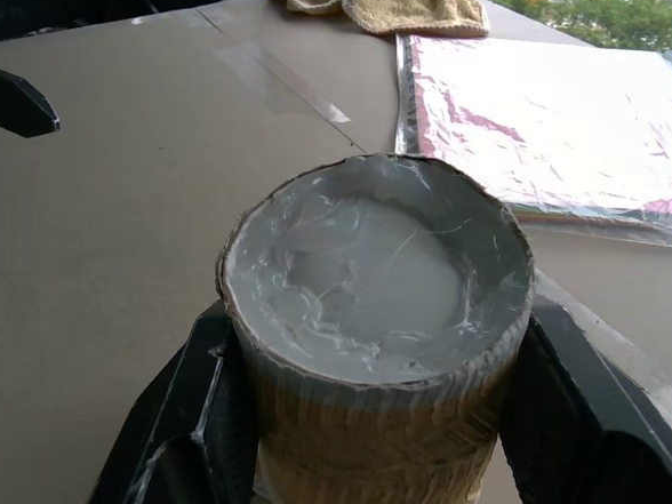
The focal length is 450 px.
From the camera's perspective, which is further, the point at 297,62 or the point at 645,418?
the point at 297,62

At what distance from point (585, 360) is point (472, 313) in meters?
0.017

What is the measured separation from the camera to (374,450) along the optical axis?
6.8 cm

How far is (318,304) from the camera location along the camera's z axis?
74 millimetres

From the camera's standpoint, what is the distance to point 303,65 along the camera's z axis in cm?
47.8

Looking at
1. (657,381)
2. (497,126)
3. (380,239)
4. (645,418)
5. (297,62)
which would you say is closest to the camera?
(645,418)

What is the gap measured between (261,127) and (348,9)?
0.852 ft

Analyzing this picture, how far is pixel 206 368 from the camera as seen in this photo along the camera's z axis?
2.58 inches

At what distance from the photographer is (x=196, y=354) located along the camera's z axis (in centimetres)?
6.8

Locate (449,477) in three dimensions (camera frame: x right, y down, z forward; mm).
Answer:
(19, 38, 75)

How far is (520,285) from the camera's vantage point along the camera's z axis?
0.231 feet

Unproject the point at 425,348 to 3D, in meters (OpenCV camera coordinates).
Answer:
(0.013, 0.014, 0.066)

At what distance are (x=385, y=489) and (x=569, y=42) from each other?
0.619 m

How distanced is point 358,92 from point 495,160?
0.160 metres

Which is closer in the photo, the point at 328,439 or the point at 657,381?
the point at 328,439

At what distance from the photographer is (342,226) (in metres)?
0.083

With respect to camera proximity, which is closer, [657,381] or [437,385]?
[437,385]

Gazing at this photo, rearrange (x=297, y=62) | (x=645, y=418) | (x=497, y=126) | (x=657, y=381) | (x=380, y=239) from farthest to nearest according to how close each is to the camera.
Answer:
(x=297, y=62) → (x=497, y=126) → (x=657, y=381) → (x=380, y=239) → (x=645, y=418)

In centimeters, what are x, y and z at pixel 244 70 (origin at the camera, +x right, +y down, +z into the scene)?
(-9.6, -19.1, 46.6)

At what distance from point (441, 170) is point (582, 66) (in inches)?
20.16

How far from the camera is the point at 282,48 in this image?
0.505m

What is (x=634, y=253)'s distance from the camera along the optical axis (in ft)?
1.051

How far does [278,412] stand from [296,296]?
0.018m
